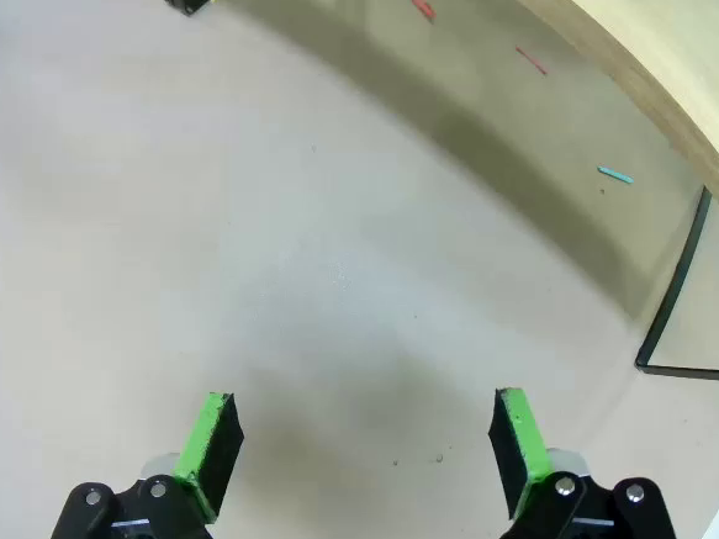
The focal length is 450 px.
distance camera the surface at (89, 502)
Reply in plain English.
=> In camera coordinates, the surface at (89, 502) has a depth of 0.076 m.
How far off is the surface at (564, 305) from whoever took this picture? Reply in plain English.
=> The surface at (564, 305) sits 0.265 m from the camera.
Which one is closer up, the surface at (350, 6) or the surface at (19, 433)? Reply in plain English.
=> Weighing the surface at (350, 6) against the surface at (19, 433) for camera distance, the nearer is the surface at (19, 433).
